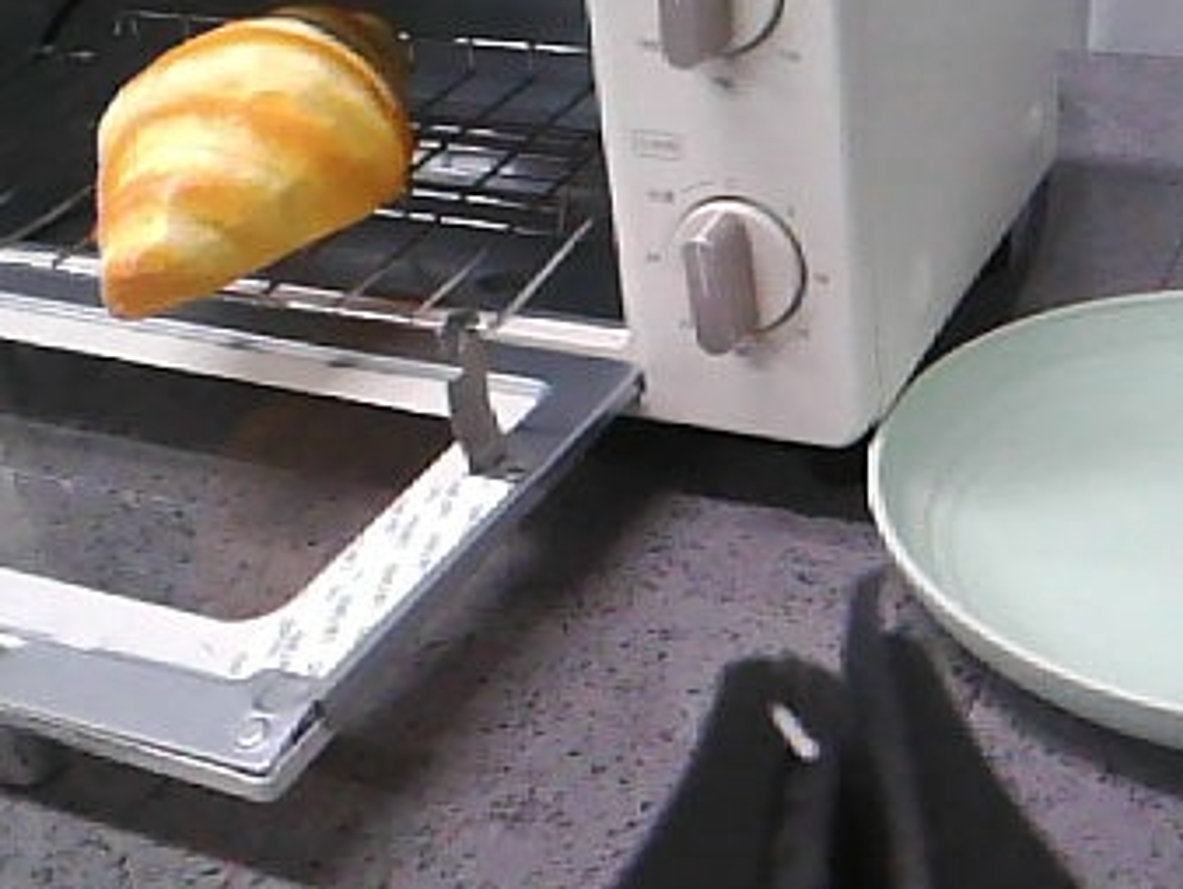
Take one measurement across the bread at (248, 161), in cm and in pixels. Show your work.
True size ≈ 6.5 cm
Edges: (189, 40), (292, 251)
Apparent size = √((292 - 189)² + (251 - 40)²) = 235 px
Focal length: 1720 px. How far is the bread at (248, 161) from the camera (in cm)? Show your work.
Distance = focal length × true size / apparent size = 1720 × 6.5 / 235 = 47.6 cm
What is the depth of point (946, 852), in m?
0.09
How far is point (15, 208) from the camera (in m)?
0.59
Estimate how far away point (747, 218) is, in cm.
42.2
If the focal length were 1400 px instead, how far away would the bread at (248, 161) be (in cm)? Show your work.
Distance = focal length × true size / apparent size = 1400 × 6.5 / 235 = 38.7 cm
